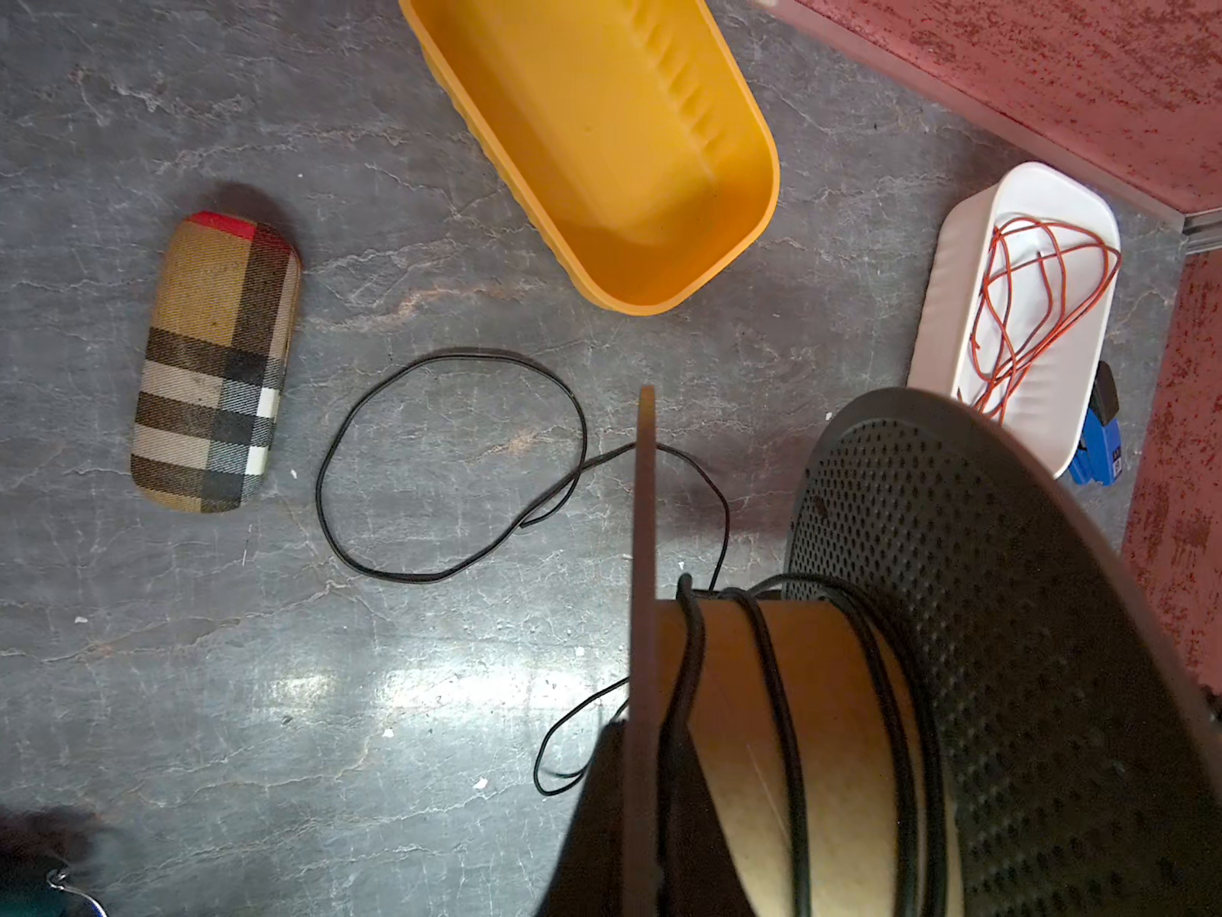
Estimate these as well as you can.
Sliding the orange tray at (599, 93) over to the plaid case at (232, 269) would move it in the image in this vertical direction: down.
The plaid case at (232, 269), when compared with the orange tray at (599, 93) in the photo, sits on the left.
